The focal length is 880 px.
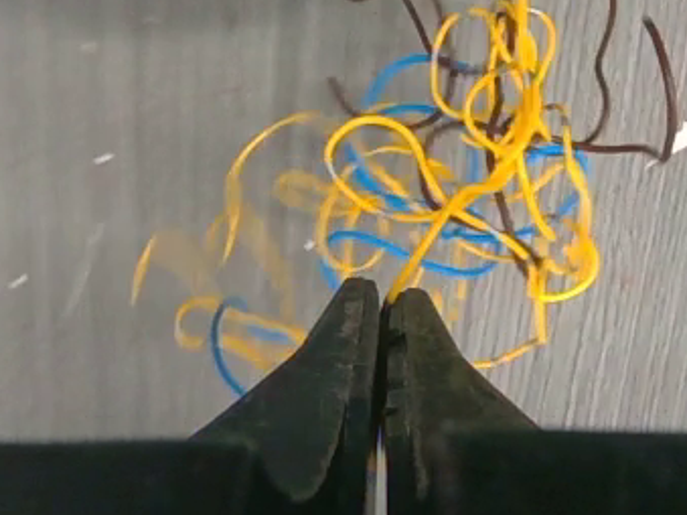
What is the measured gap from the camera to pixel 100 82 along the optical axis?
28.1 centimetres

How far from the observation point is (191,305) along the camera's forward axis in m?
0.308

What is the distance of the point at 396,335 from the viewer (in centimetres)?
11.8

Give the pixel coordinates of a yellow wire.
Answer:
(479, 193)

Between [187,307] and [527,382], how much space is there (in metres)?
0.122

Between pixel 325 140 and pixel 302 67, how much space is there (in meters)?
0.025

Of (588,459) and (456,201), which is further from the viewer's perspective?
(456,201)

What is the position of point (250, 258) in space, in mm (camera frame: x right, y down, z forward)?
(-31, 0, 299)

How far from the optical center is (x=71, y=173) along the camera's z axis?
293mm

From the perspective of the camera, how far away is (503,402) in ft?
0.304

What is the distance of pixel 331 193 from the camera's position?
28.9 cm

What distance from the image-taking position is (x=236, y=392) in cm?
31.9

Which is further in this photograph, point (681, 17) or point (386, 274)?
point (386, 274)

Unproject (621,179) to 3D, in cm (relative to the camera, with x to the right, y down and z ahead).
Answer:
(9.0, -2.5, 27.9)

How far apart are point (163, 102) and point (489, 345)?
13.7cm

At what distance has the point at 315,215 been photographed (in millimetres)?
292

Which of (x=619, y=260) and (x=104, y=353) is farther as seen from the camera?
(x=104, y=353)

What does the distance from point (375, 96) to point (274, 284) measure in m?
0.074
